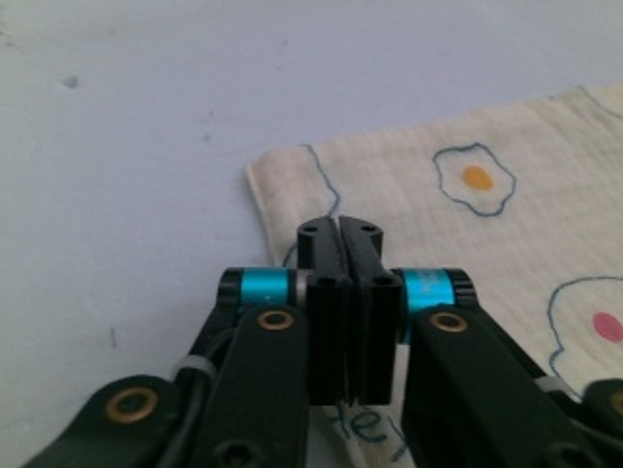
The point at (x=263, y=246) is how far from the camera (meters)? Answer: 0.124 m
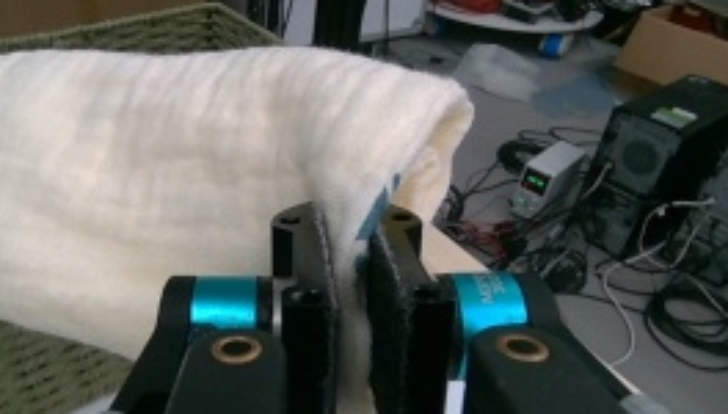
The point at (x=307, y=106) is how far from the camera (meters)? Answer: 0.119 m
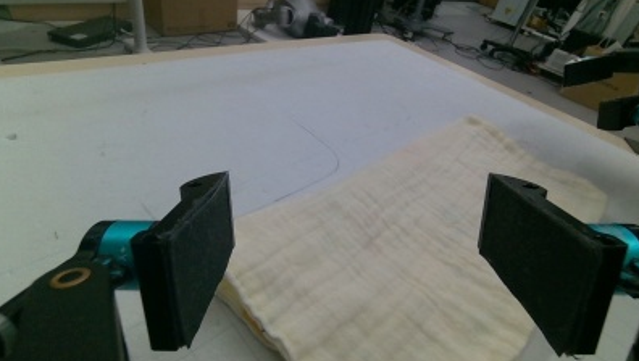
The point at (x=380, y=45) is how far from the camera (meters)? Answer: 0.554 m
